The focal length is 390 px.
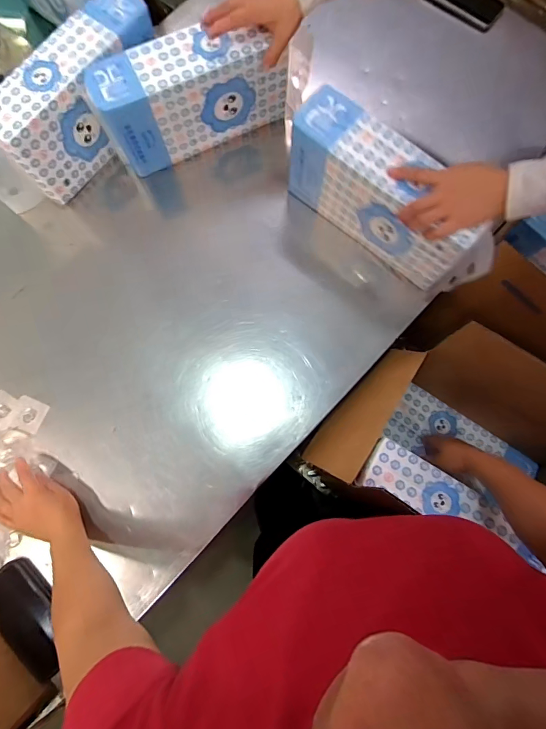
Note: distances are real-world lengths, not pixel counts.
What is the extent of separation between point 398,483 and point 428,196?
42.1 centimetres

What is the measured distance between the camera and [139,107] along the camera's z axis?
1.997ft

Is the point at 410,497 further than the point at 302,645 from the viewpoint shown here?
Yes

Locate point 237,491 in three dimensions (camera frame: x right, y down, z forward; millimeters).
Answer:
(-58, 208, 631)

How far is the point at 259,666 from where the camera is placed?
9.99 inches

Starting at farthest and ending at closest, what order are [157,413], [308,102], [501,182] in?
[157,413], [308,102], [501,182]

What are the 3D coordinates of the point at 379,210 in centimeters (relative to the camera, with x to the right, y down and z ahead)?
(16.4, -23.7, 59.3)

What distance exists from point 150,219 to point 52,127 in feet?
0.942

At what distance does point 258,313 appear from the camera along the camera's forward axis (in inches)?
27.79

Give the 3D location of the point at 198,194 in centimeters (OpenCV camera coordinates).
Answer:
(-16.8, -38.3, 87.0)

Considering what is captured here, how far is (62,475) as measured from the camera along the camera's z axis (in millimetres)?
629

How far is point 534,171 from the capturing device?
0.477 meters

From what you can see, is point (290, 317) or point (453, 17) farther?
point (453, 17)

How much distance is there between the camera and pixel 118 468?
2.119 feet

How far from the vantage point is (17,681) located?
56.4cm

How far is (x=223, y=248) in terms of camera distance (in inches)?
36.94

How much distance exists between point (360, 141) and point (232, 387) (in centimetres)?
43.4

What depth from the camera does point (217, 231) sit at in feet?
3.027

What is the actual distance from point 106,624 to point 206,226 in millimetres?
793

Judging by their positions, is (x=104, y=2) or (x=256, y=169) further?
(x=256, y=169)

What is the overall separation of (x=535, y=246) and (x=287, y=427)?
582 mm

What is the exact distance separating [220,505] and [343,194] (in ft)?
1.789

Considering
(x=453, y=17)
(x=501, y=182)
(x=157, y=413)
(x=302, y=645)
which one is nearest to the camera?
(x=302, y=645)
